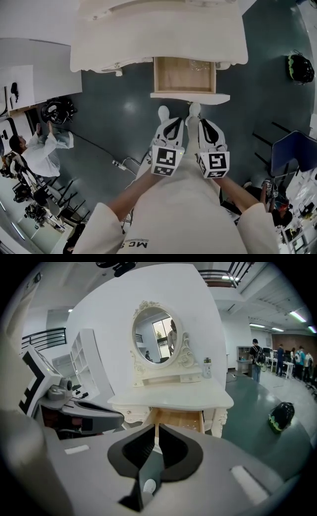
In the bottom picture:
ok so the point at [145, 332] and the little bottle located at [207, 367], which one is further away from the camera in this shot the point at [145, 332]
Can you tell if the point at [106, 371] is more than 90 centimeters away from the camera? yes
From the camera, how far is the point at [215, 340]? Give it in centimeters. 48.3 centimeters
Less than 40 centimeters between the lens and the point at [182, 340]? no
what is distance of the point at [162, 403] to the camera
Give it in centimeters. 43.3 centimeters
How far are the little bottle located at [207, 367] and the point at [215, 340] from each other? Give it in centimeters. 25.6 centimeters
